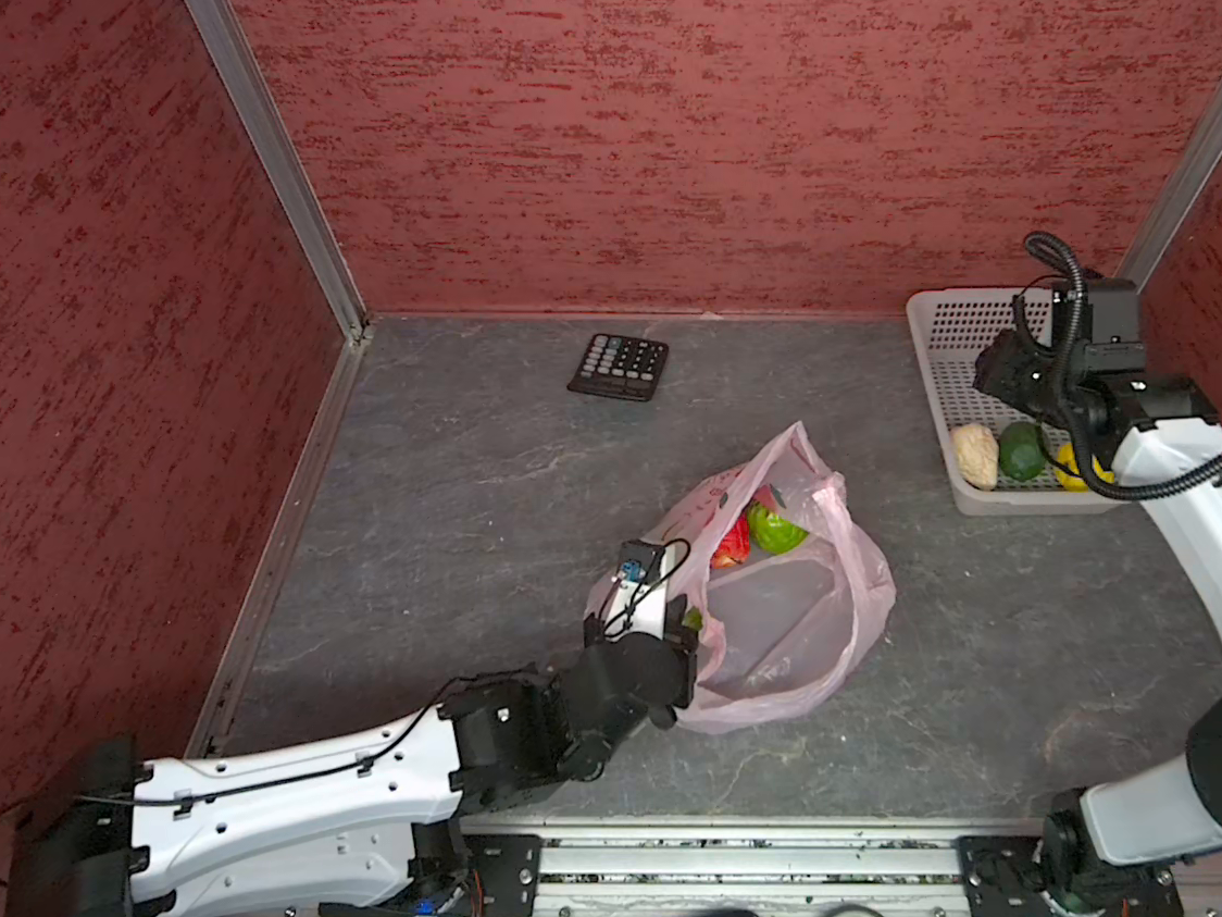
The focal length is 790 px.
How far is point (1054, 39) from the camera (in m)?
0.926
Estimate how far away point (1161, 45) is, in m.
0.938
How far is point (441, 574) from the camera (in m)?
0.960
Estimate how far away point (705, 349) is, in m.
1.212
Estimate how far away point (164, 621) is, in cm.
83.2
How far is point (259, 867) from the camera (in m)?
0.533
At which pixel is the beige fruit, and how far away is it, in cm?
(976, 450), 100.9 cm
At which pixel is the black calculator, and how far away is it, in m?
(615, 366), 1.153 m
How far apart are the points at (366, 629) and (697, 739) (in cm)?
40.1
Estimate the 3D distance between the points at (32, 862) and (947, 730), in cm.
77.3
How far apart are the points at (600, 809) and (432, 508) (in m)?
0.437
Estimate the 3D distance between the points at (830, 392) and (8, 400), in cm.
91.8
